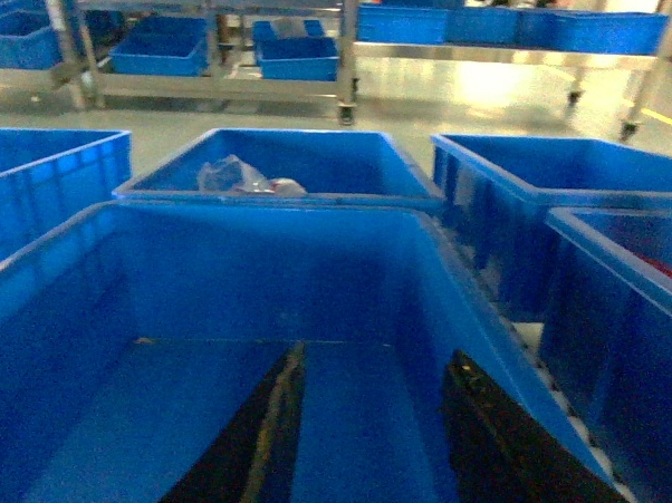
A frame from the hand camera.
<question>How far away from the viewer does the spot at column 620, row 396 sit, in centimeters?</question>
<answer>The spot at column 620, row 396 sits about 35.6 centimeters away.</answer>
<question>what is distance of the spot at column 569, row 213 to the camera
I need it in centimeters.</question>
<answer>I'd say 44.3 centimeters.</answer>
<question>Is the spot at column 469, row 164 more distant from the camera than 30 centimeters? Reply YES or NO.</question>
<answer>YES</answer>
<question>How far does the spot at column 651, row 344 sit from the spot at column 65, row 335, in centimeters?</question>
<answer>Looks like 44.7 centimeters.</answer>
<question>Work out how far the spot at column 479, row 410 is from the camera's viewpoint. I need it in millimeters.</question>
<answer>Estimated at 78 millimeters.</answer>
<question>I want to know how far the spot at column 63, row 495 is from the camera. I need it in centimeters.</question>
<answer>About 32.3 centimeters.</answer>
